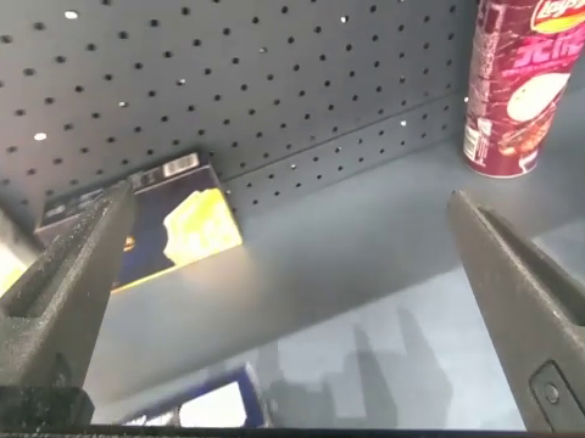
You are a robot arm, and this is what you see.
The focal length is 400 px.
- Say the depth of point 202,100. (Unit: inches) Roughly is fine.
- 13 in
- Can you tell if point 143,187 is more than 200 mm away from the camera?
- yes
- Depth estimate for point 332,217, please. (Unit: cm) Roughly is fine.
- 42 cm
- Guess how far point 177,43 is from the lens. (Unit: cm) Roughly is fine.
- 30 cm
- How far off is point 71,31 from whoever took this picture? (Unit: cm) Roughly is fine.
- 27 cm
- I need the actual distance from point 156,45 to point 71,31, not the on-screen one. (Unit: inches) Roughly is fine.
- 2 in
